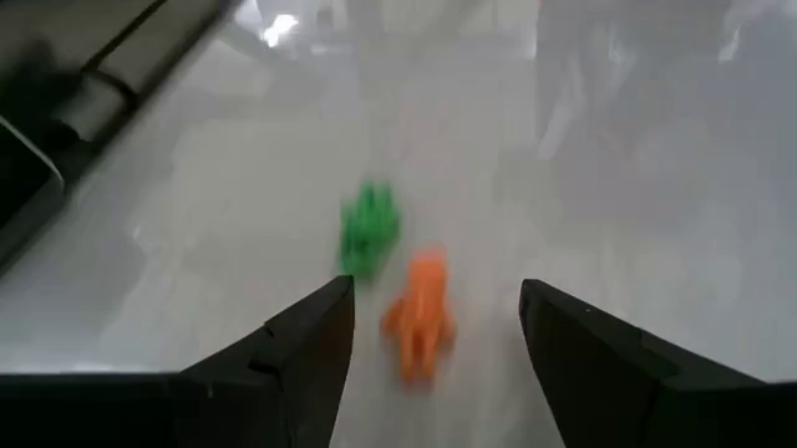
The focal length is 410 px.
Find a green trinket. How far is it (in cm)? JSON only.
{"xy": [369, 227], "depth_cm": 14.1}
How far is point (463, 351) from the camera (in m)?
0.119
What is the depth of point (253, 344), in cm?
6.8
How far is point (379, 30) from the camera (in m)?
0.229
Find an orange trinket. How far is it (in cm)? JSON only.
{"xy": [419, 325], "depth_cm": 11.9}
